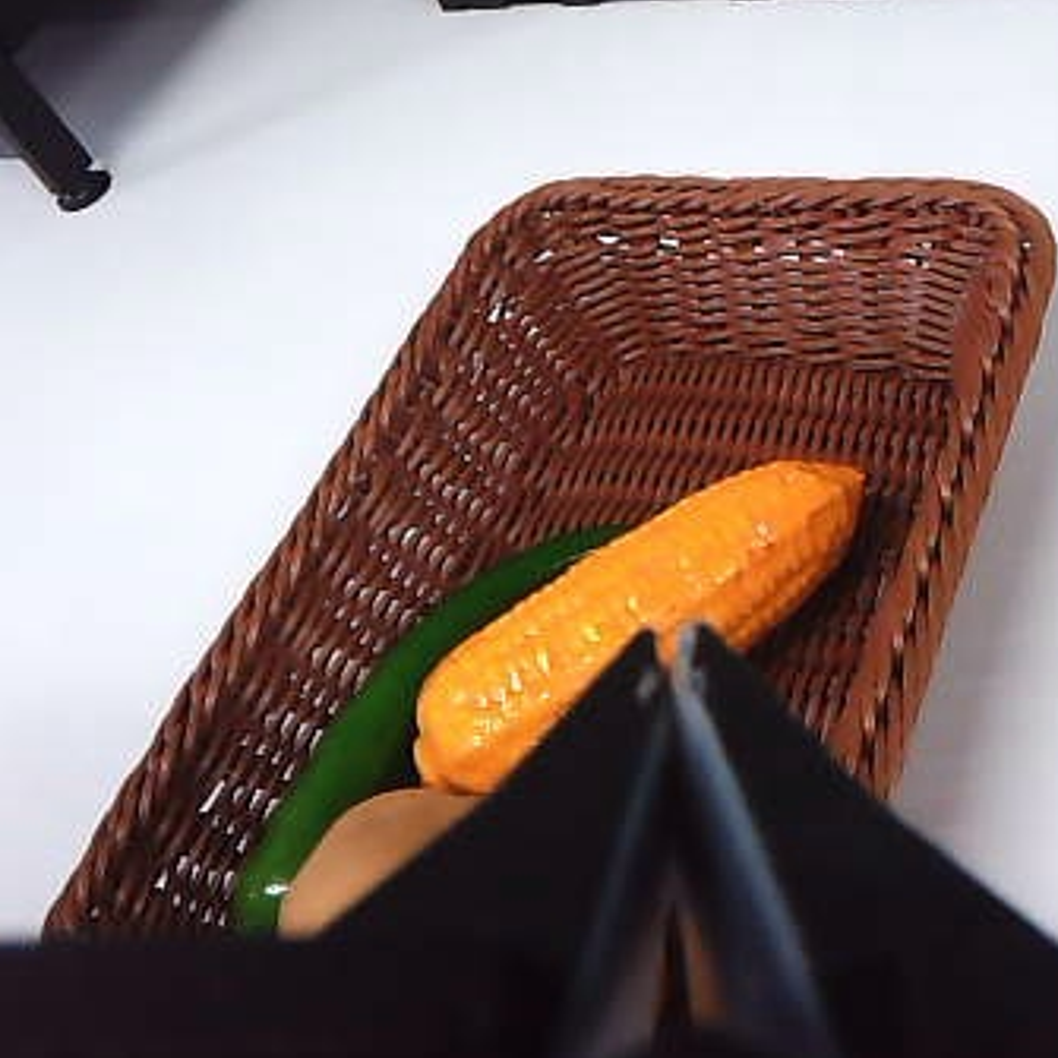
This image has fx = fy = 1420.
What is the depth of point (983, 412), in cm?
36.2
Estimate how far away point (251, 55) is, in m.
0.752
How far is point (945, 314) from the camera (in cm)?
42.8
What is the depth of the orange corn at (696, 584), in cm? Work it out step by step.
Real size ≈ 13.5 cm
Opposite edges: (415, 751), (861, 488)
Size in the image = sqrt((861 - 415)^2 + (751 - 488)^2) = 518 px
Depth = focal length * real size / size in the image = 1420 * 13.5 / 518 = 37.0 cm
